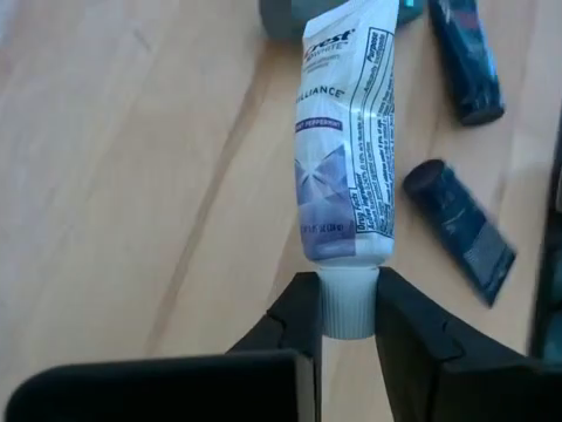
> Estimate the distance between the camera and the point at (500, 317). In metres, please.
0.237
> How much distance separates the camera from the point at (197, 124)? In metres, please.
0.194
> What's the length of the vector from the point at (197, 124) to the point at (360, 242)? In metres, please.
0.124
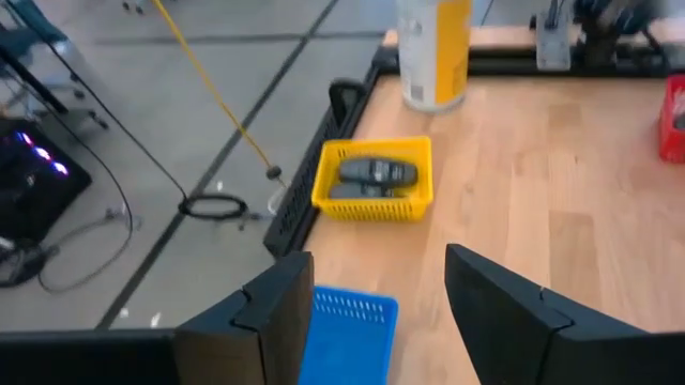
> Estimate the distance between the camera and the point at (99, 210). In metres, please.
1.880
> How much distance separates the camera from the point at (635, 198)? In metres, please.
0.424
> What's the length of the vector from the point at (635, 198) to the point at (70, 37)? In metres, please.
4.929
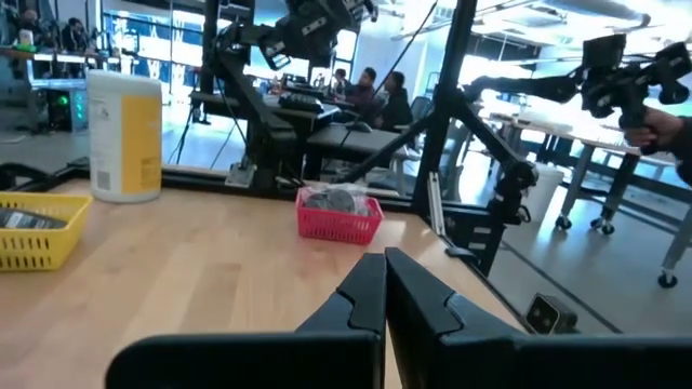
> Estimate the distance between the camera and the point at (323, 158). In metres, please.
1.134
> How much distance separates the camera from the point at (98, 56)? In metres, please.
4.434
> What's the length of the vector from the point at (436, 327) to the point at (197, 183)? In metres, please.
0.744
